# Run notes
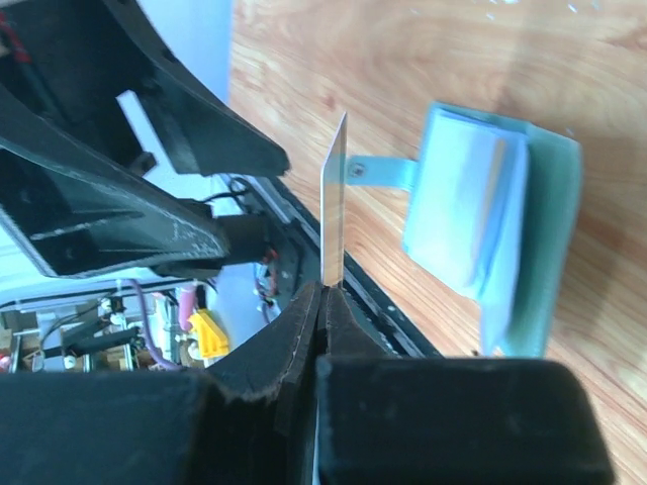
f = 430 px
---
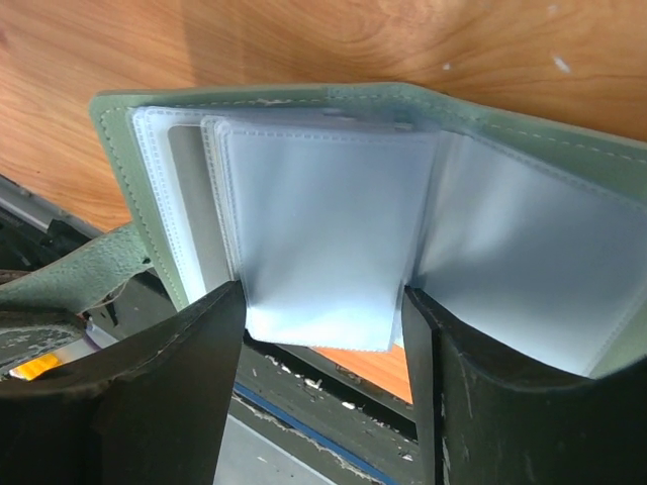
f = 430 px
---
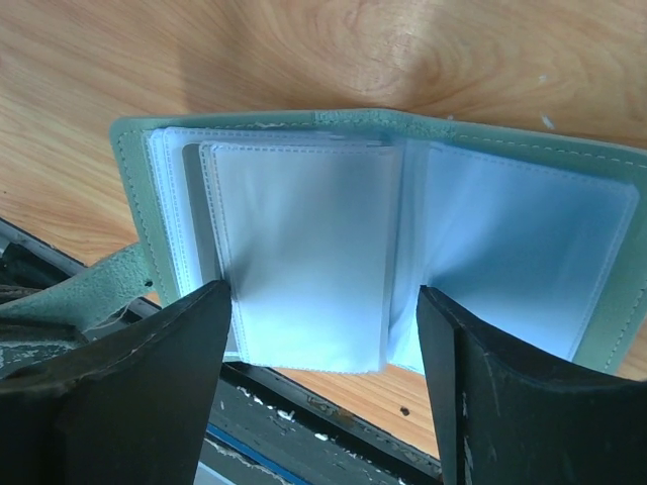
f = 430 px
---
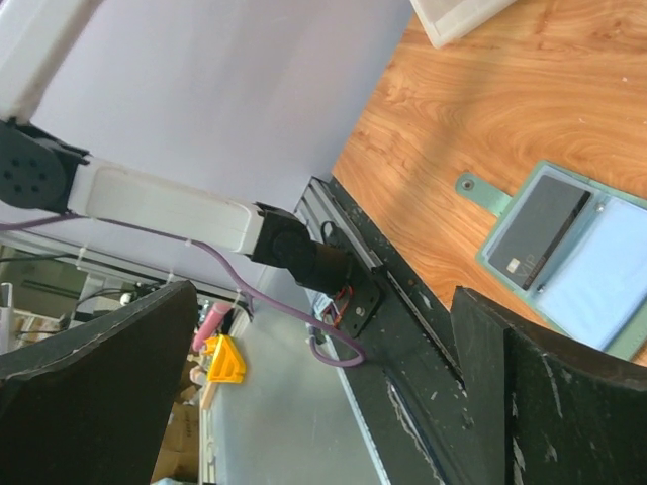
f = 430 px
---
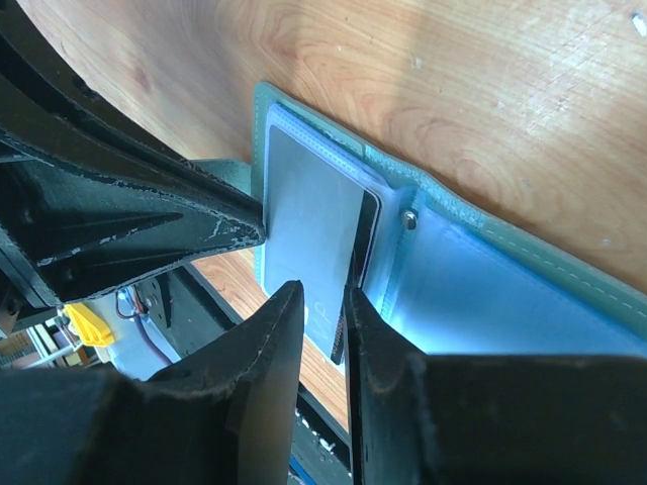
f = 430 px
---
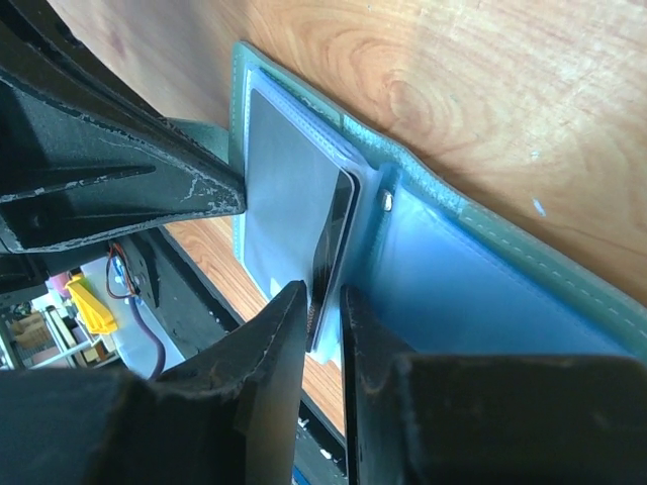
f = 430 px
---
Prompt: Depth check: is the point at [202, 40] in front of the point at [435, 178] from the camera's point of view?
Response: No.

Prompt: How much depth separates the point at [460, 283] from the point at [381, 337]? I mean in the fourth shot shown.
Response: 7.7cm.

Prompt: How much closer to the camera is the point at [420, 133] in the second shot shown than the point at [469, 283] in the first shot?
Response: 13.9cm.

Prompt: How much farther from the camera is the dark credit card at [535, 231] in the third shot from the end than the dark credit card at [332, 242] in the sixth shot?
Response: 19.8cm.

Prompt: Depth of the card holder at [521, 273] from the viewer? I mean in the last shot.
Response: 9.8cm.

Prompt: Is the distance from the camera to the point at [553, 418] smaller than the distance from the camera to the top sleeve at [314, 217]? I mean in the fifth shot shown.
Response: Yes.

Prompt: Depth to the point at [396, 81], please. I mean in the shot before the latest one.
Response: 11.7cm.

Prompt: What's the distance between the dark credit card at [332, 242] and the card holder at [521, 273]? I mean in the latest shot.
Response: 5.8cm.

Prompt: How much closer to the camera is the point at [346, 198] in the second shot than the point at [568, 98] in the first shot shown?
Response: 7.8cm.

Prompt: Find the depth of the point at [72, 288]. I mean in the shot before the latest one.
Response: 16.4cm.

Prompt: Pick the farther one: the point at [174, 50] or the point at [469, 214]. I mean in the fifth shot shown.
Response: The point at [174, 50].

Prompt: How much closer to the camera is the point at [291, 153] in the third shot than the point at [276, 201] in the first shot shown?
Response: 42.0cm.

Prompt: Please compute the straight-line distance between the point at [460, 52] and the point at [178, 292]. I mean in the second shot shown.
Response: 11.5cm.

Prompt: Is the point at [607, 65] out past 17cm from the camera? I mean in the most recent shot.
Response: No.

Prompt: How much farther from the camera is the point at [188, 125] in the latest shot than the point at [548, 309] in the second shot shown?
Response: 6.2cm.

